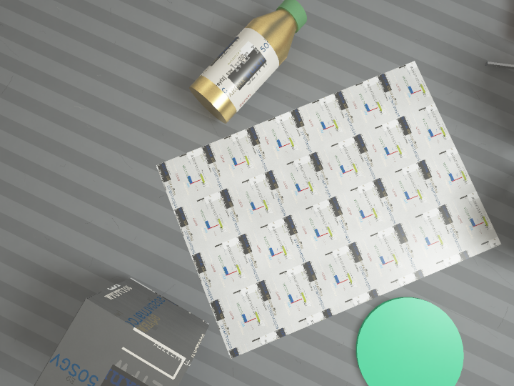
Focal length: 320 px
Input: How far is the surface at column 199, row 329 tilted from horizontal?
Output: Approx. 90°
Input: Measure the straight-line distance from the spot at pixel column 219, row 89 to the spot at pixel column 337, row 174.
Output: Approx. 15 cm
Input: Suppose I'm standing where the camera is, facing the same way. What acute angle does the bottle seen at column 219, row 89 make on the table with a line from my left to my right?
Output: Approx. 48°
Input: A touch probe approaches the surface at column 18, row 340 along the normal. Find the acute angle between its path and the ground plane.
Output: Approx. 90°
